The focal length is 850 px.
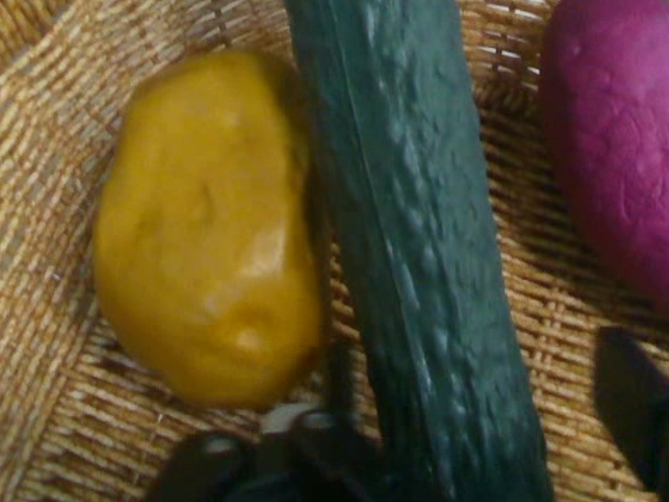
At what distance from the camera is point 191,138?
0.20 meters

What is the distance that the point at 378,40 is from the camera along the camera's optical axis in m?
0.17

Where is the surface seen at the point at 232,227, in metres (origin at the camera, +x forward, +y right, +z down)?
(0.193, -0.023, -0.005)

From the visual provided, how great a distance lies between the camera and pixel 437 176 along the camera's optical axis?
0.18m

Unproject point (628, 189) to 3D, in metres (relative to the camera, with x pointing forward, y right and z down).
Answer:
(0.212, 0.073, -0.015)

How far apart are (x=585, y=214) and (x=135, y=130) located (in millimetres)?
118

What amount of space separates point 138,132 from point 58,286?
0.182ft

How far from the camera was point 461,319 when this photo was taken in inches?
6.95

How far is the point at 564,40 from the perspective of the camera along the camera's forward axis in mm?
227

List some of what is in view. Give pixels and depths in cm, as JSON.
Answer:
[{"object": "purple sweet potato", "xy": [655, 163], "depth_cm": 20.9}, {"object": "dark green cucumber", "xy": [412, 206], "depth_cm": 17.6}, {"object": "yellow potato", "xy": [207, 227], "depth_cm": 19.3}]

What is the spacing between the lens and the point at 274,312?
7.64 inches

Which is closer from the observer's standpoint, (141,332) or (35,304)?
(141,332)

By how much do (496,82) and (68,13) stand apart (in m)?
0.13

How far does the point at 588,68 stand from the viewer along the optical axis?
21.9cm

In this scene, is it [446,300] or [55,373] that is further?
[55,373]

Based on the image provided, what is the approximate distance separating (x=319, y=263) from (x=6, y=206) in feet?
0.28

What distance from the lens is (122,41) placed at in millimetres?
232

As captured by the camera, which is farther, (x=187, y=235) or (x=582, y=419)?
(x=582, y=419)
